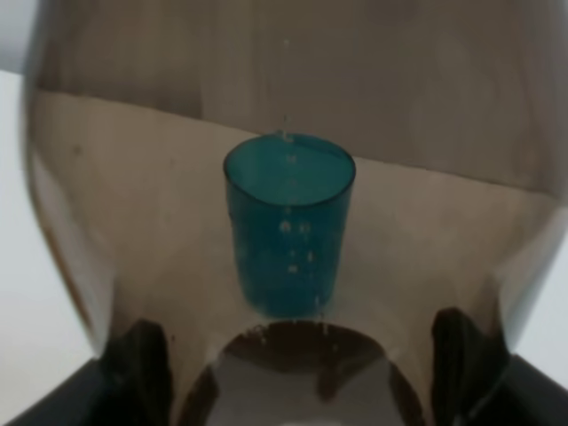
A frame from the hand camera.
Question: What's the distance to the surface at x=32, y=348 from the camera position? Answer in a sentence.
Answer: The camera is 29.2 cm from the surface at x=32, y=348.

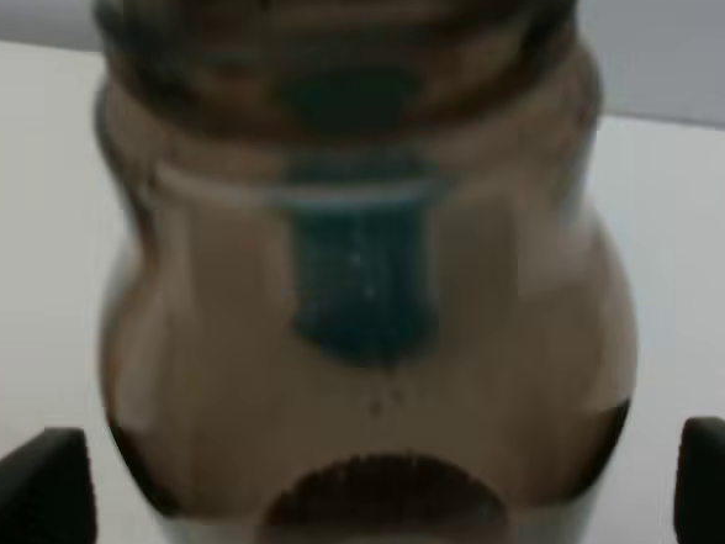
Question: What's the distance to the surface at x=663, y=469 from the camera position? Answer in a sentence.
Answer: The camera is 26.6 cm from the surface at x=663, y=469.

